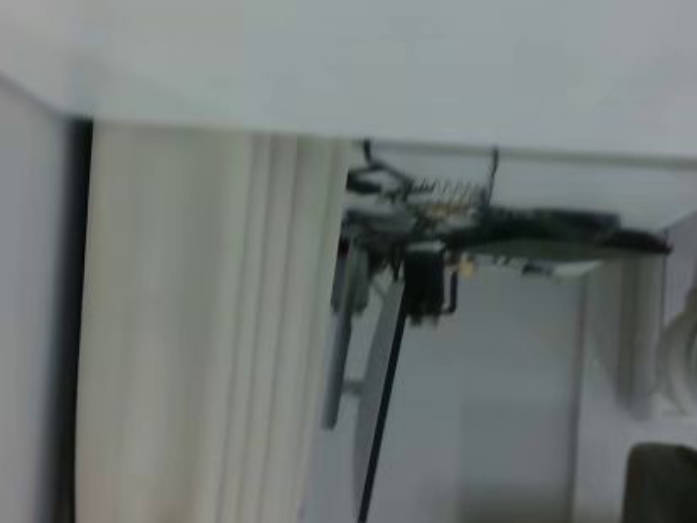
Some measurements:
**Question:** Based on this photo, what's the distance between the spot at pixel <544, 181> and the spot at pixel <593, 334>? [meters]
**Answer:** 1.72 metres

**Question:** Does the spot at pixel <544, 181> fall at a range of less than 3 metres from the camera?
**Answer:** yes

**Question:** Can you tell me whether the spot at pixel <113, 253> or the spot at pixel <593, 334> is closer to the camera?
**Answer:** the spot at pixel <113, 253>

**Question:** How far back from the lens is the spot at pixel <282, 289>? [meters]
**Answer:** 0.81 metres

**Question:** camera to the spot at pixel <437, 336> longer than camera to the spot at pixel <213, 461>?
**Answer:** yes

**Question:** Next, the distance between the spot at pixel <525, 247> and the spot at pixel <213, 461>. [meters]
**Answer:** 1.08 metres

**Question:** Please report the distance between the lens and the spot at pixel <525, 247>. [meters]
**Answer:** 1.76 metres

